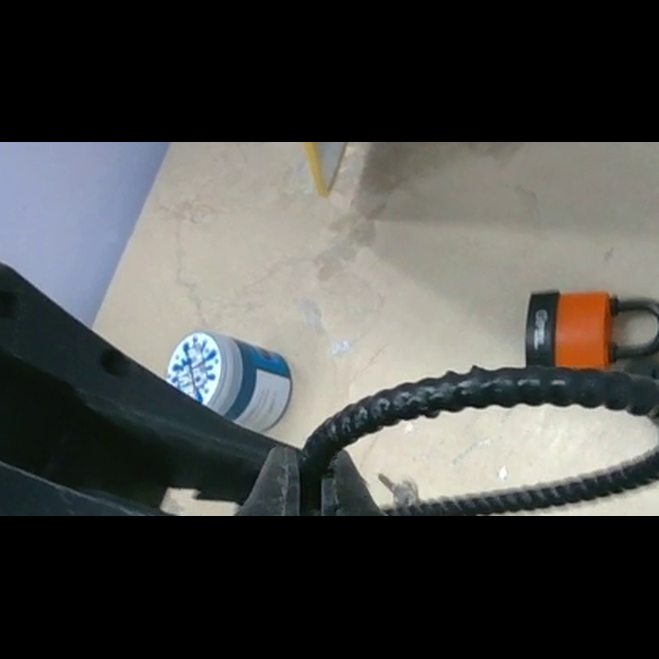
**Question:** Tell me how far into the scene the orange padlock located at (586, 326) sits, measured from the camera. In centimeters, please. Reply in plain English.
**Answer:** Close to 36.4 centimetres.

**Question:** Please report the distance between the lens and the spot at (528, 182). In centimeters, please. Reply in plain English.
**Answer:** Somewhere near 43.5 centimetres.

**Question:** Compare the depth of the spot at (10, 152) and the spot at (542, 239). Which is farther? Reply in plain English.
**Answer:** The farther one is the spot at (10, 152).

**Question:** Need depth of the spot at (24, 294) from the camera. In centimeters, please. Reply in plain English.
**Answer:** 18.1 centimetres.

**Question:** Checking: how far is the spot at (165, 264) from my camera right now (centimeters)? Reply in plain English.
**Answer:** The depth is 66.3 centimetres.

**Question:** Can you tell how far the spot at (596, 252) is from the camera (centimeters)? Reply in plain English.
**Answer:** About 39.5 centimetres from the camera.

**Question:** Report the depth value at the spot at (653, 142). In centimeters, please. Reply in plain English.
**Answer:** Maybe 39.2 centimetres.

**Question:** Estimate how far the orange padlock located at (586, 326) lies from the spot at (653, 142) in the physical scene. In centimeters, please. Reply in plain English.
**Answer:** Roughly 11.4 centimetres in a straight line.

